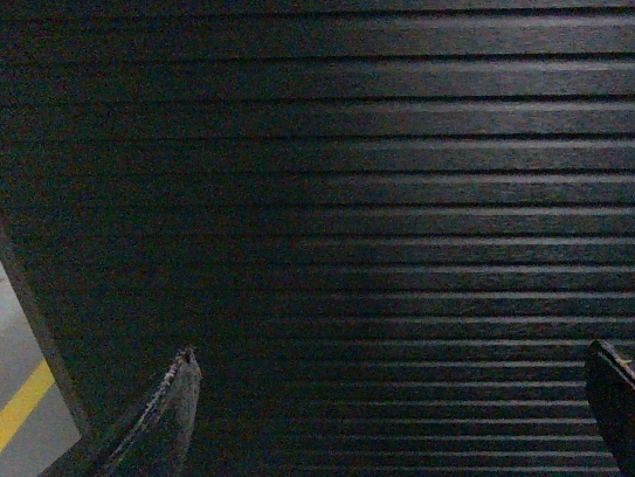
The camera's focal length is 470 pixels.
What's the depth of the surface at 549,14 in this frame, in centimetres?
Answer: It's 25.3 cm away.
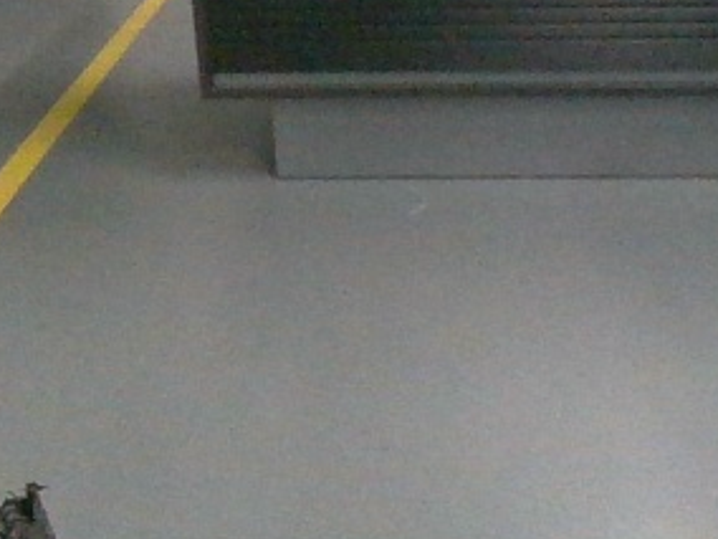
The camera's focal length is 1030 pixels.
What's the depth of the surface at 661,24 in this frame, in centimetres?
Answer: It's 146.8 cm away.
